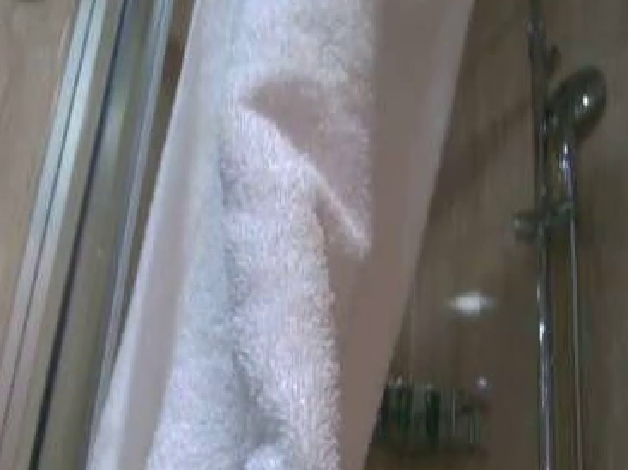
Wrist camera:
depth of the spot at (472, 126)
Report lengths in cm. No need to be exact.
133 cm, roughly.
If you measured straight from the spot at (489, 84) to the spot at (524, 59) with a ruler, what would you get? Report lengths in cm. No need to be exact.
My estimate is 8 cm.
Given 46 cm, is the spot at (464, 465) nearer the camera than that?
no
Between the spot at (611, 148) and the spot at (472, 126), what's the distance? Report lengths in cm. No need to be exact.
About 33 cm.
